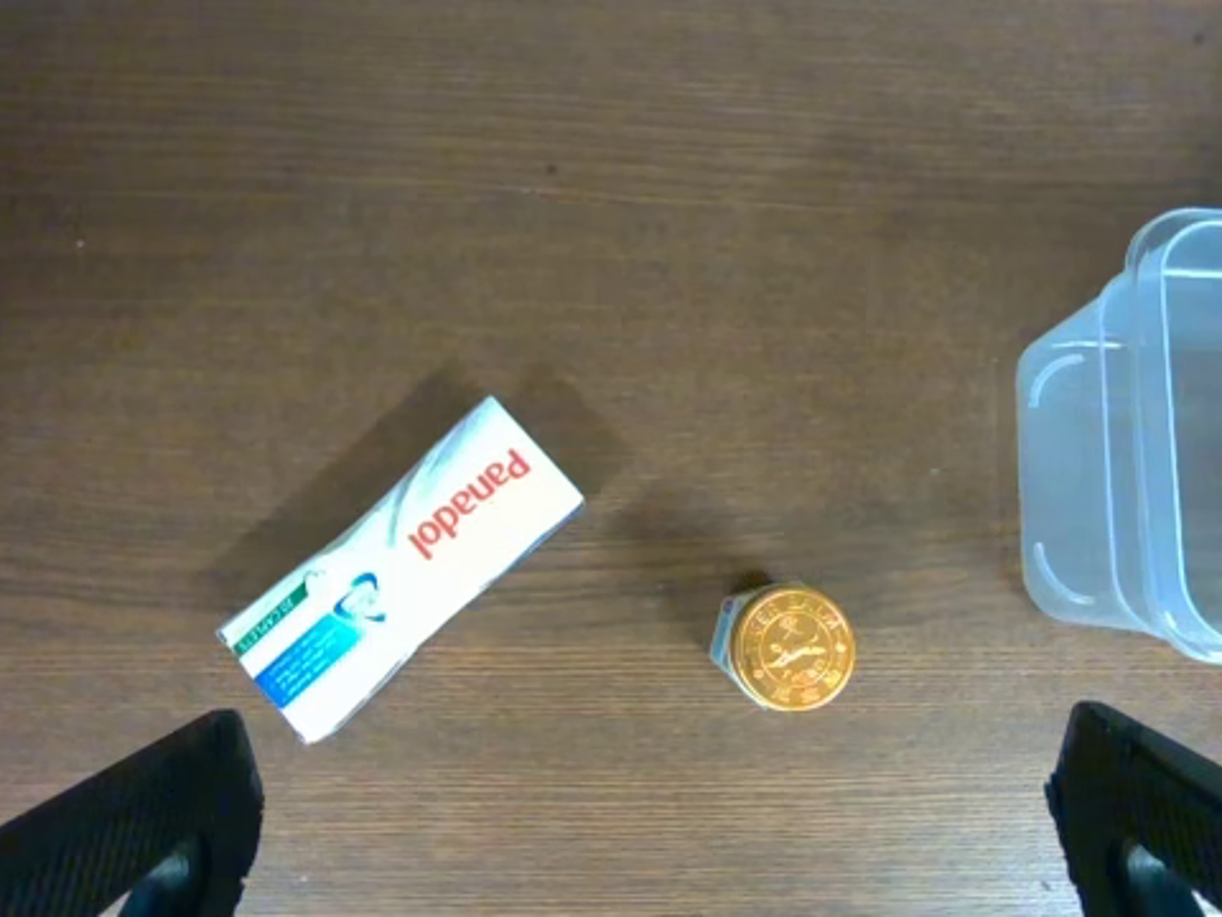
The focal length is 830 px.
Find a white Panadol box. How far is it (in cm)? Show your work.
Pixel: (337, 625)
Endpoints: (265, 690), (542, 450)
Span in pixels = √((542 − 265)² + (690 − 450)²) = 367 px
True span ≈ 11.9 cm
Depth = focal length × true span / span in pixels = 830 × 11.9 / 367 = 26.9 cm
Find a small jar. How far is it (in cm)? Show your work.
Pixel: (782, 638)
Endpoints: (782, 584), (782, 709)
Span in pixels = 709 − 584 = 125 px
True span ≈ 3.9 cm
Depth = focal length × true span / span in pixels = 830 × 3.9 / 125 = 25.9 cm
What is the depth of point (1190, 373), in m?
0.34
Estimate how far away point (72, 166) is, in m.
0.33
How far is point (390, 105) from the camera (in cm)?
34.0
